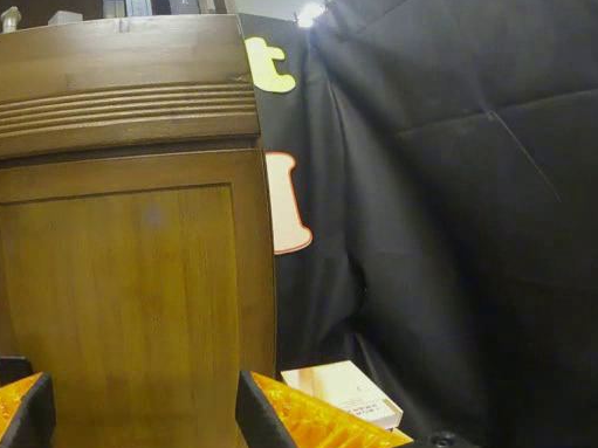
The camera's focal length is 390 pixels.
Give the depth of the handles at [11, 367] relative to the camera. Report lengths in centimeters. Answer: 22.5 cm
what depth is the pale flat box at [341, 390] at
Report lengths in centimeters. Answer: 61.4 cm
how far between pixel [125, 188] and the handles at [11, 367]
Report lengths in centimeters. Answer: 20.8 cm
